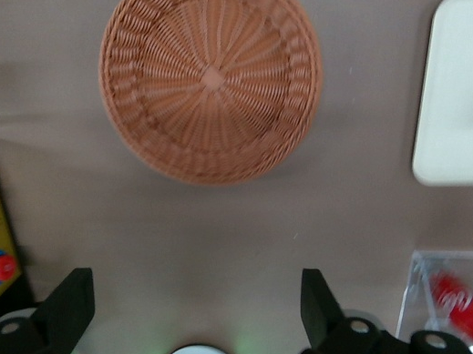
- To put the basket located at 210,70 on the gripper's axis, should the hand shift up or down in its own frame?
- Up.
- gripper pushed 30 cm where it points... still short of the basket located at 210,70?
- Yes.
